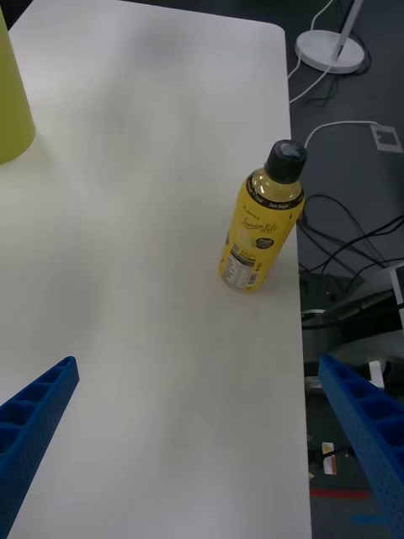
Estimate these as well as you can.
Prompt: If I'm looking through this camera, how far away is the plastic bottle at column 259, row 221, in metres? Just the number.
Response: 0.31

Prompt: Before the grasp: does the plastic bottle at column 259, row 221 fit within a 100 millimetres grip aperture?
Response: Yep.

